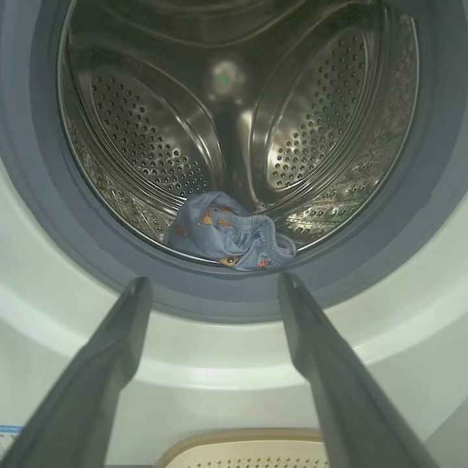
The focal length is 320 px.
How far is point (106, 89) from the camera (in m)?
0.520
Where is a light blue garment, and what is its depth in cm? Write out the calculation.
Position in the image: (216, 233)
Opposite edges: (223, 264), (242, 207)
Size in the image = √((242 - 223)² + (264 - 207)²) = 60 px
Physical size ≈ 6.5 cm
Depth = focal length × physical size / size in the image = 320 × 6.5 / 60 = 34.7 cm
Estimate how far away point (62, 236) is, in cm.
24.9
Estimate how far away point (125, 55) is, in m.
0.481
